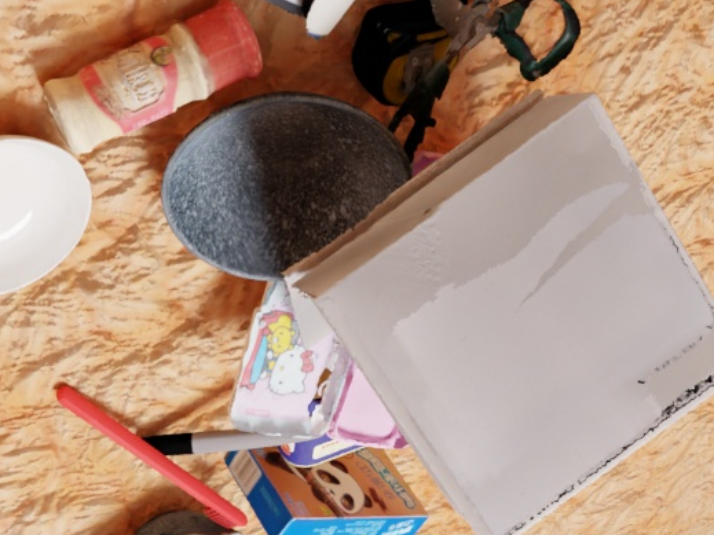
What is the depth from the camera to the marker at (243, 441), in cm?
88.7
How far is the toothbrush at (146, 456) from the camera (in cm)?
89.0
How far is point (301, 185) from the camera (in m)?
0.672
